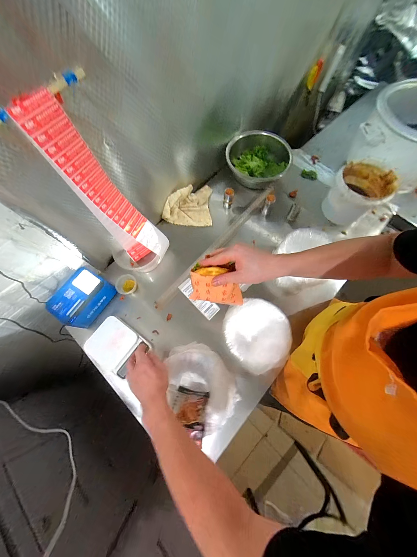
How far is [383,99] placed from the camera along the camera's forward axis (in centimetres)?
55.7

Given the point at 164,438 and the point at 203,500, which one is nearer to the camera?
the point at 203,500

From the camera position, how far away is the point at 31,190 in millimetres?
400

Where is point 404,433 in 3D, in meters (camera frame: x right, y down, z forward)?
(0.194, 0.153, 0.188)

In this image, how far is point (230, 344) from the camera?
0.534 meters

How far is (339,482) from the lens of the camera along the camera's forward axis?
3.234ft

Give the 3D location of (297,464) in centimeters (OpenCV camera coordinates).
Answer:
(46.8, 98.1, 100.3)

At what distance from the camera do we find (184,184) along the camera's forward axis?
76.9 centimetres

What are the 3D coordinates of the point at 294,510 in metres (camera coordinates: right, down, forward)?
(0.428, 1.155, 0.950)

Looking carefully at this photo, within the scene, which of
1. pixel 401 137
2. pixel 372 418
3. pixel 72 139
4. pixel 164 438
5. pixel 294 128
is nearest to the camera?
pixel 372 418

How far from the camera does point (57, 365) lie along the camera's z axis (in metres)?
0.758

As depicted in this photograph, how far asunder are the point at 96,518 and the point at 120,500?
7.3 cm

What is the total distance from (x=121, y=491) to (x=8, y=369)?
1.757ft

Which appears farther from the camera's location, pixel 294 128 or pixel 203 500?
pixel 294 128

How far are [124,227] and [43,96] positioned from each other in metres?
0.291

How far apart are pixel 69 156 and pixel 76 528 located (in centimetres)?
83.0

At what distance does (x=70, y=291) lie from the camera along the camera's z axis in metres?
0.590

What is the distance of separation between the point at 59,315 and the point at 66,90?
0.530 m

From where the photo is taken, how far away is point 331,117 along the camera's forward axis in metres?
1.019

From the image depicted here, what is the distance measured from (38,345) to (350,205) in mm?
1222

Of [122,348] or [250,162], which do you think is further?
[250,162]

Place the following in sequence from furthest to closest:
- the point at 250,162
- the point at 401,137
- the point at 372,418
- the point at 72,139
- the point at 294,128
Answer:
the point at 294,128, the point at 250,162, the point at 401,137, the point at 72,139, the point at 372,418

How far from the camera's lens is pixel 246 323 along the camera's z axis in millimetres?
568
